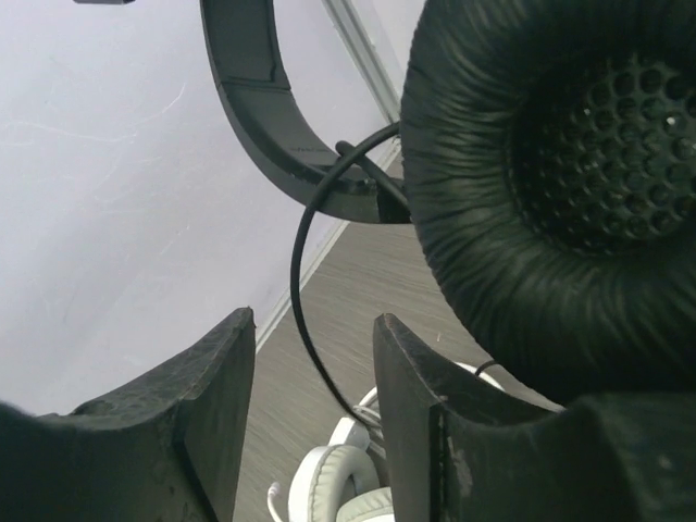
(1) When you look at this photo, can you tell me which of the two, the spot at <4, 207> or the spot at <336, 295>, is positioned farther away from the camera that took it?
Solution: The spot at <336, 295>
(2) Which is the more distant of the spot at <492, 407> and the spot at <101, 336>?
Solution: The spot at <101, 336>
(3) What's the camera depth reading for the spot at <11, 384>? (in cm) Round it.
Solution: 53 centimetres
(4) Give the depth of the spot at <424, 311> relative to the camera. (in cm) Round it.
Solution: 58 centimetres
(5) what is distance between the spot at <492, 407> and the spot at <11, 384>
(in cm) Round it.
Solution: 63 centimetres
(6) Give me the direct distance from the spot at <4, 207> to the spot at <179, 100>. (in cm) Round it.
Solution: 24 centimetres
